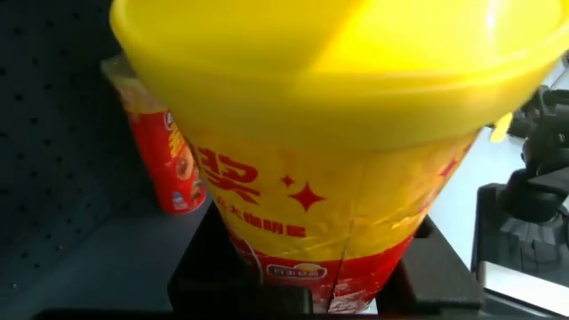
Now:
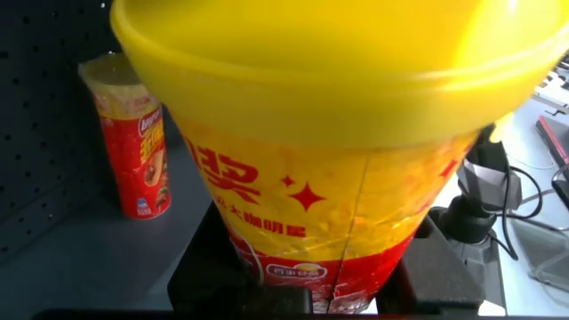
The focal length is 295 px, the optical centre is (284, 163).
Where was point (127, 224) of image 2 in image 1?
[165, 220]
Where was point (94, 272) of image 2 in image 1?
[139, 267]
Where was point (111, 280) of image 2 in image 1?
[155, 274]
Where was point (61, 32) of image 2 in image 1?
[84, 33]
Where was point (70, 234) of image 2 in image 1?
[114, 231]
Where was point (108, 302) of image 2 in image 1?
[154, 296]
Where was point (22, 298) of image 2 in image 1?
[77, 293]
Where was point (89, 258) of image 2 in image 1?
[133, 254]
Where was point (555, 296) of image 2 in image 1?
out of view
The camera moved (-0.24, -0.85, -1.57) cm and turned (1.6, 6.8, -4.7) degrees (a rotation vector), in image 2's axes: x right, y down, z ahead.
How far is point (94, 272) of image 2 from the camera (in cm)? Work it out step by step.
Same point in image 1: (139, 267)
Lens distortion: small
With the camera's turn undone = (139, 267) rotated by (-1.6, -6.8, 4.7) degrees = (81, 269)
Shift in x = 81 − 94 = -13 px
Pixels from centre = 81 − 284 = -203 px
Depth = (focal length × move right − pixels from centre × move ahead) / shift = (295 × (-0.24) − (-203) × (-1.57)) / (-13) = (-70.8 − 318.71) / (-13) = -389.51 / (-13) = 30.0 cm
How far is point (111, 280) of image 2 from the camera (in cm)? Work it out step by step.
Same point in image 1: (155, 274)
Lens distortion: small
With the camera's turn undone = (155, 274) rotated by (-1.6, -6.8, 4.7) degrees = (99, 278)
Shift in x = 99 − 111 = -12 px
Pixels from centre = 99 − 284 = -185 px
Depth = (focal length × move right − pixels from centre × move ahead) / shift = (295 × (-0.24) − (-185) × (-1.57)) / (-12) = (-70.8 − 290.45) / (-12) = -361.25 / (-12) = 30.1 cm
